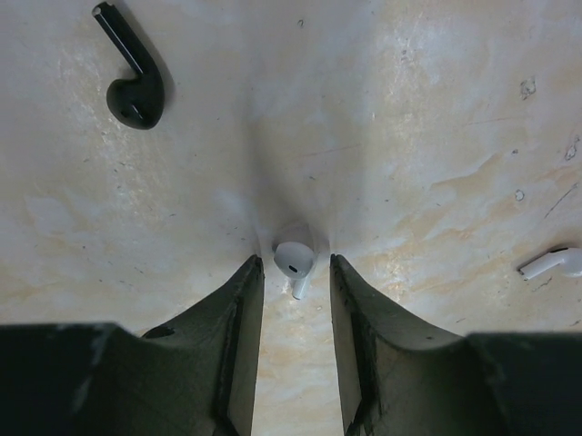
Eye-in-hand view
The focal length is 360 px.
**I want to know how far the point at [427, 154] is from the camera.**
Roughly 133 mm from the viewpoint.

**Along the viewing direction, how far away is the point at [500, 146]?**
About 135 mm from the camera.

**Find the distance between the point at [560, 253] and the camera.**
Roughly 169 mm from the viewpoint.

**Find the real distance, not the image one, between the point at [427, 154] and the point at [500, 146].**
~29 mm

